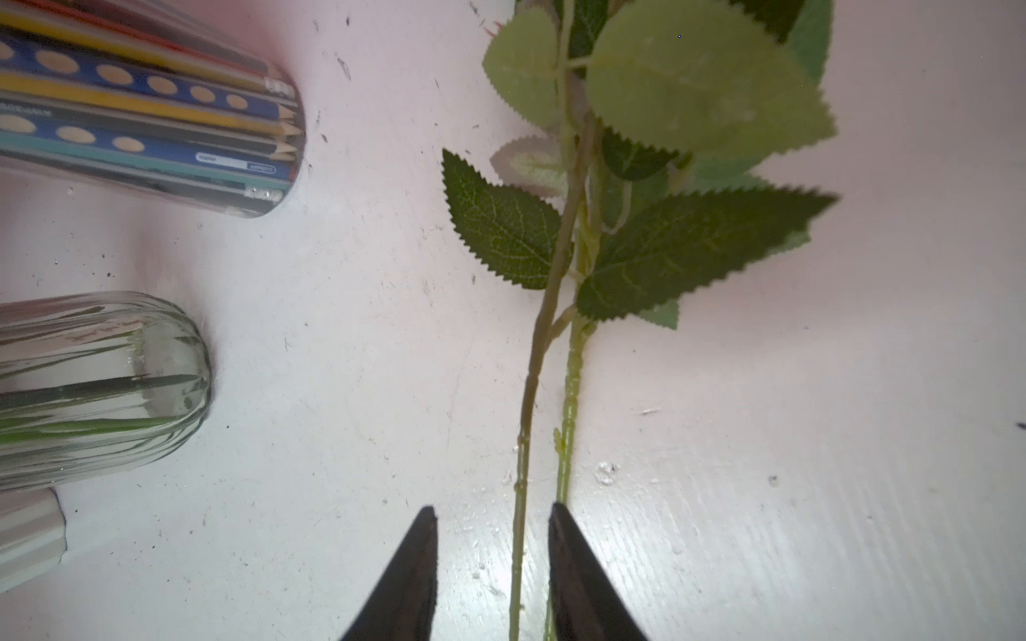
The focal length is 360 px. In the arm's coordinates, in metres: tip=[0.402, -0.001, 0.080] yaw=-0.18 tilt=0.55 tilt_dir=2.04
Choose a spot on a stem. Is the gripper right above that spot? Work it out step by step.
Stem: pixel (561, 257)
Where the gripper would land: (551, 438)
Error right in the image: about 0.010 m
Error up in the image: about 0.070 m
Image right, in the arm's axes = (cos(yaw), sin(yaw)) = (cos(-0.18), sin(-0.18)) = (0.984, -0.179)
Image up, in the arm's axes = (-sin(yaw), cos(yaw)) = (0.179, 0.984)
Move = error right * image right + error up * image up = 0.010 * (0.984, -0.179) + 0.070 * (0.179, 0.984) = (0.022, 0.067) m
New position = tip + move = (0.402, -0.001) + (0.022, 0.067) = (0.424, 0.066) m
Distance to move = sqrt(0.022^2 + 0.067^2) = 0.071 m
Lined up (within 0.02 m)? 0.071 >= 0.02, so no
